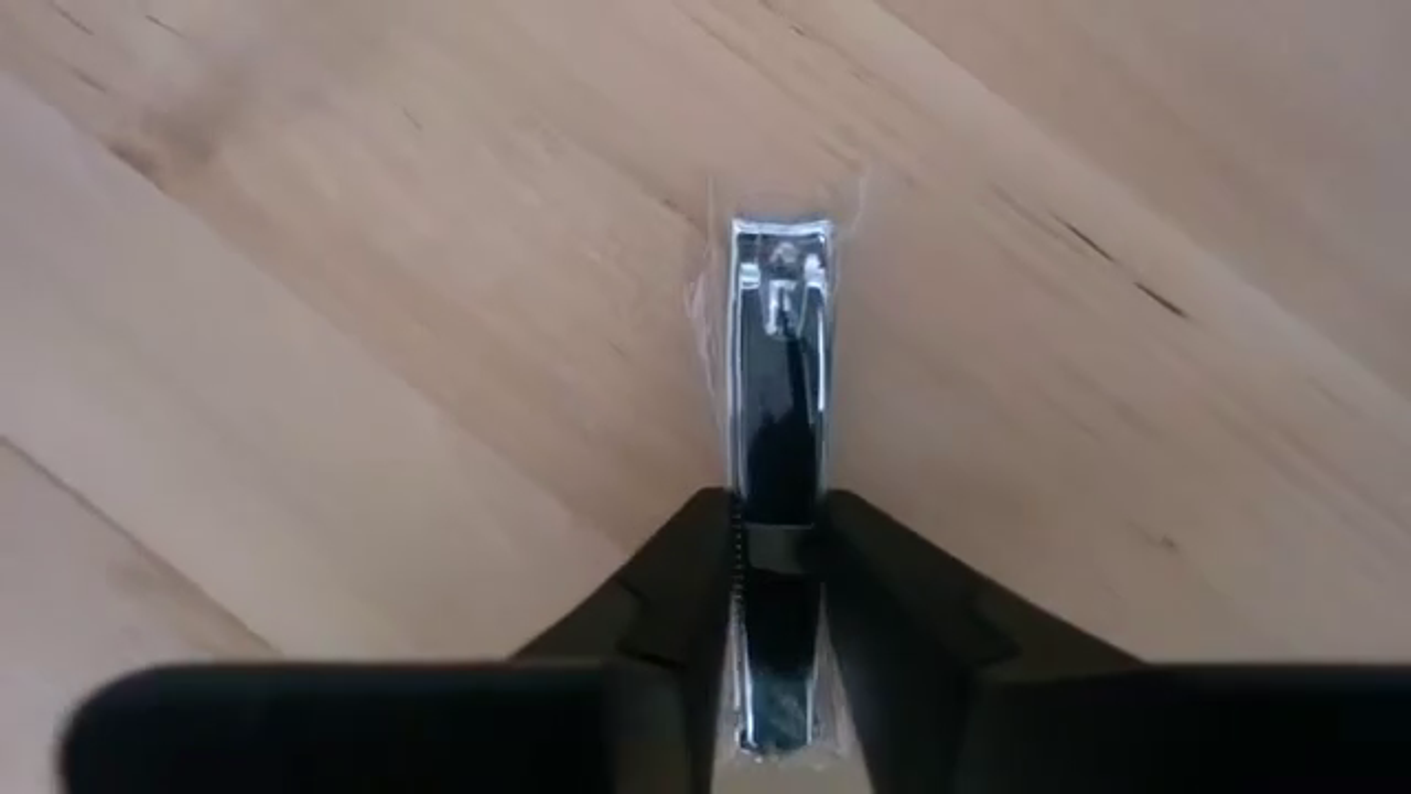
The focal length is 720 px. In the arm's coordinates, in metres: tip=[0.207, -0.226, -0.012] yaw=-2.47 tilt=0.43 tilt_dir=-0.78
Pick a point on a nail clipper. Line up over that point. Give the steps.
Nail clipper: at (777, 475)
Where the gripper would land: (777, 527)
Error right in the picture ≈ 0.000 m
Error up in the picture ≈ 0.009 m
Picture right, in the arm's axes = (cos(yaw), sin(yaw)) = (cos(-2.47), sin(-2.47)) = (-0.783, -0.622)
Picture up, in the arm's axes = (-sin(yaw), cos(yaw)) = (0.622, -0.783)
Move = error right × picture right + error up × picture up = 0.000 × (-0.783, -0.622) + 0.009 × (0.622, -0.783) = (0.006, -0.007) m
Target = tip + move = (0.207, -0.226) + (0.006, -0.007) = (0.213, -0.233) m
Distance to move = √(0.006² + (-0.007)²) = 0.009 m
Lined up already (within 0.02 m)? 0.009 < 0.02, so yes
